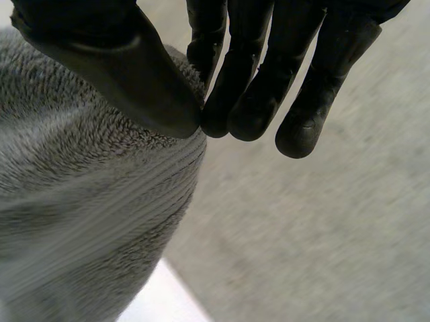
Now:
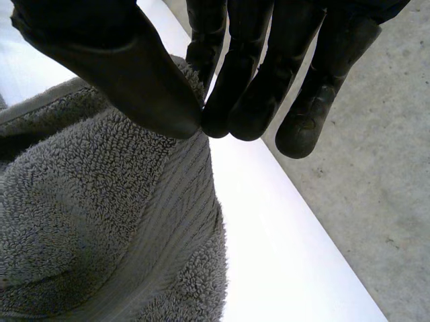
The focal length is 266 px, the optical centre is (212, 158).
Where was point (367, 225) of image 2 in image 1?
[213, 272]
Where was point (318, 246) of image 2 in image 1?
[172, 300]
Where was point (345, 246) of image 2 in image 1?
[199, 295]
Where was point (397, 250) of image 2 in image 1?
[236, 289]
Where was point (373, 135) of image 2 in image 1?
[209, 195]
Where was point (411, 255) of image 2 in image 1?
[246, 292]
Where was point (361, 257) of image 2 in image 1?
[213, 302]
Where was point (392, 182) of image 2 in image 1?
[226, 232]
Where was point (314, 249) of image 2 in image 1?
[168, 304]
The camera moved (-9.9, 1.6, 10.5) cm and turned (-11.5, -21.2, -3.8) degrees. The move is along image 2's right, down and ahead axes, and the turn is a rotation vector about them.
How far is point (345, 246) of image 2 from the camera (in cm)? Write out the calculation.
Match in image 1: (199, 295)
Lens distortion: small
With the camera's turn undone = (199, 295) rotated by (11.5, 21.2, 3.8) degrees = (290, 239)
Shift in x = 290 − 345 = -55 px
Pixels from centre = 290 − 212 = 78 px
Depth = (focal length × move right − pixels from centre × move ahead) ÷ shift = (266 × (-9.9) − 78 × 10.5) ÷ (-55) = (-2633.4 − 819) ÷ (-55) = -3452.4 ÷ (-55) = 62.8 cm
